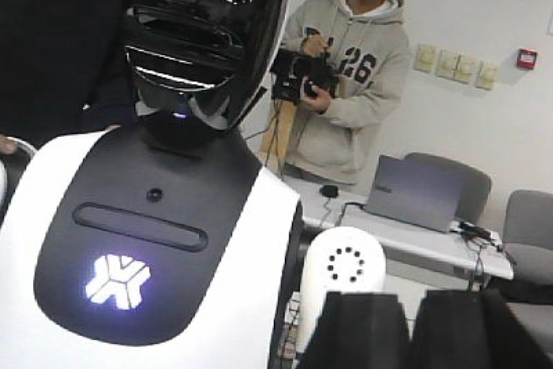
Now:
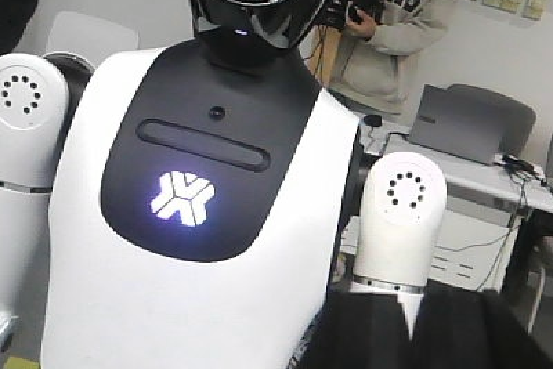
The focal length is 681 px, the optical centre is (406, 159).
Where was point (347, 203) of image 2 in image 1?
[287, 279]
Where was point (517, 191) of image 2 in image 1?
[473, 258]
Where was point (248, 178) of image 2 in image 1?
[184, 259]
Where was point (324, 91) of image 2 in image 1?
[265, 169]
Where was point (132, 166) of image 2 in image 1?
[67, 251]
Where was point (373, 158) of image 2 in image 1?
[317, 233]
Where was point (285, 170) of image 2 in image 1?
[222, 249]
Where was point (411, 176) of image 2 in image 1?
[350, 250]
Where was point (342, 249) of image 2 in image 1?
[286, 322]
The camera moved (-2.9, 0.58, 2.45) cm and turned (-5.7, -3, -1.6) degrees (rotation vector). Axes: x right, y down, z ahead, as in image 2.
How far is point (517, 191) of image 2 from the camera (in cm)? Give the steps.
In image 1: (473, 258)
Lens distortion: small
Without the rotation = (473, 258) rotated by (5.7, 3, 1.6) degrees = (507, 192)
Disparity in x = 507 - 517 = -10 px
Pixels from centre = 507 - 406 = 101 px
Depth = (focal length * move right - pixels from centre * move ahead) / disparity = (681 * (-2.9) - 101 * 2.45) / (-10) = (-1974.9 - 247.45) / (-10) = -2222.35 / (-10) = 222.2 cm
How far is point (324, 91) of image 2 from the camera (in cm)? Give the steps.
In image 1: (265, 169)
Lens distortion: small
Without the rotation = (265, 169) rotated by (5.7, 3, 1.6) degrees = (302, 98)
Disparity in x = 302 - 324 = -22 px
Pixels from centre = 302 - 406 = -104 px
Depth = (focal length * move right - pixels from centre * move ahead) / disparity = (681 * (-2.9) - (-104) * 2.45) / (-22) = (-1974.9 - (-254.8)) / (-22) = -1720.1 / (-22) = 78.2 cm
